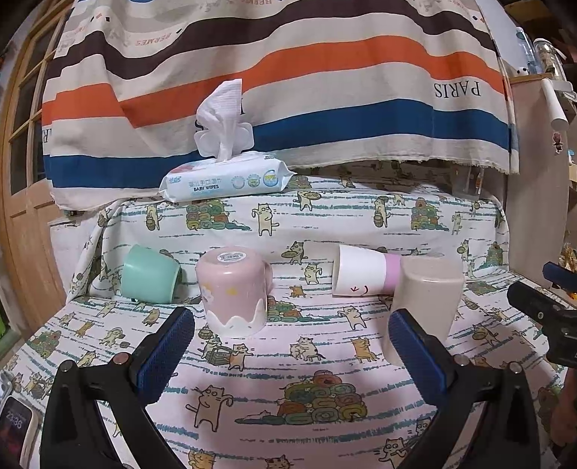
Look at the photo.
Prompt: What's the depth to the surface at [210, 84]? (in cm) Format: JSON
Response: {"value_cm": 34.4}

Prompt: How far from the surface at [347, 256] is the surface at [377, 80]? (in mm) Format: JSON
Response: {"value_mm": 320}

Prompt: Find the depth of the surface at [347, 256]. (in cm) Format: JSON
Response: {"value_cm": 31.7}

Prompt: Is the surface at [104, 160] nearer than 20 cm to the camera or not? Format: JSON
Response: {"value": false}

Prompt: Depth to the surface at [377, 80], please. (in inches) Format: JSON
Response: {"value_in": 12.9}

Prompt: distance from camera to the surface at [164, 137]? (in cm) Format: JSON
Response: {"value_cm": 36.8}

